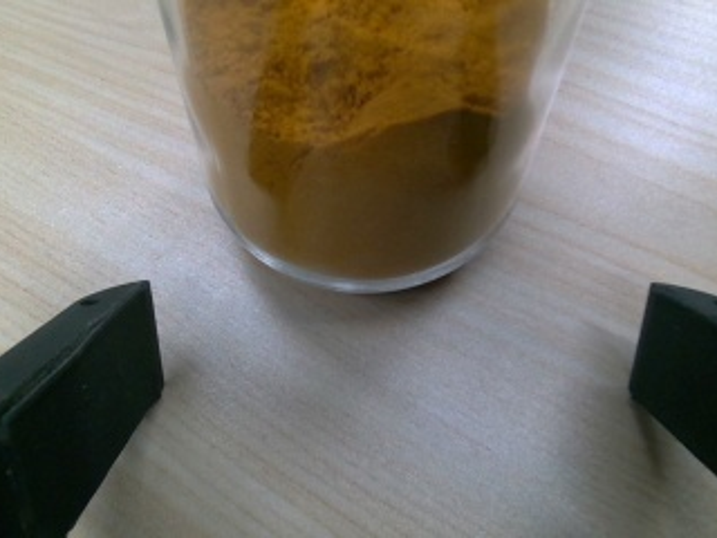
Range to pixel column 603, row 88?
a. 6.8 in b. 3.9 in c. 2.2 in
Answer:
a.
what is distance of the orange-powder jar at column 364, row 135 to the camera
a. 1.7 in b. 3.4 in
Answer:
b.
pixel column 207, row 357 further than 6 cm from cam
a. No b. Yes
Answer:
b.
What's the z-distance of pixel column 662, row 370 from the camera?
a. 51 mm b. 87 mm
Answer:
b.
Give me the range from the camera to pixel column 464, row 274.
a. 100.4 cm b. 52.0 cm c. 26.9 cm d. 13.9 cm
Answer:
d.
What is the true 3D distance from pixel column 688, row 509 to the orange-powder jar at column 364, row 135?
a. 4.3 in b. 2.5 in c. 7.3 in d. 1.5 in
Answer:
a.
